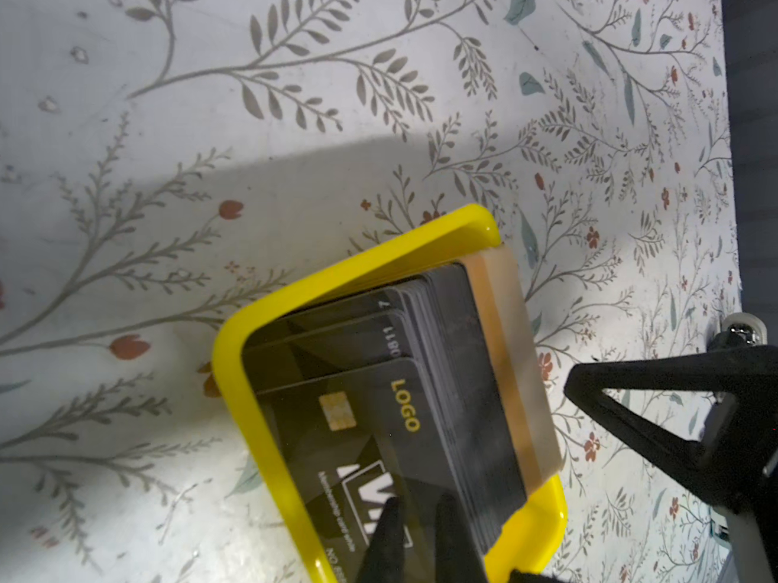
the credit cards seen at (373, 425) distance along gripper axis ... 2.5 centimetres
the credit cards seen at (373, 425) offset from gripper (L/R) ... left by 1.2 centimetres
